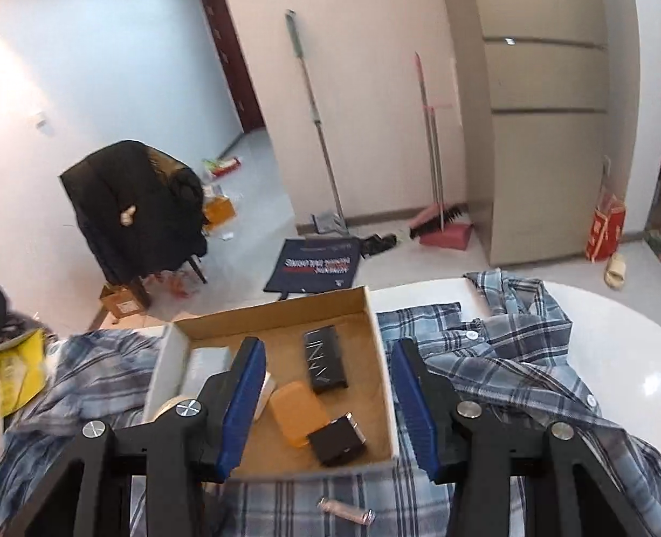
Comparing the small black adapter @ (x=337, y=440) with the long black box @ (x=325, y=367), the nearer to the camera is the small black adapter.
Comparing pixel (x=166, y=188) with pixel (x=219, y=535), the nearer to the camera is pixel (x=219, y=535).
Comparing pixel (x=294, y=62) with the plaid cloth @ (x=515, y=375), the nearer to the camera is the plaid cloth @ (x=515, y=375).
Comparing pixel (x=77, y=120) with pixel (x=123, y=348), the nearer to the camera is pixel (x=123, y=348).
Comparing pixel (x=235, y=456) with pixel (x=239, y=163), the nearer to the camera is pixel (x=235, y=456).
The distance from the long black box @ (x=325, y=367) to the small black adapter @ (x=337, y=440) is 81 millimetres.
The estimated distance from pixel (x=235, y=456) to the plaid cloth @ (x=515, y=375) is 248 millimetres.
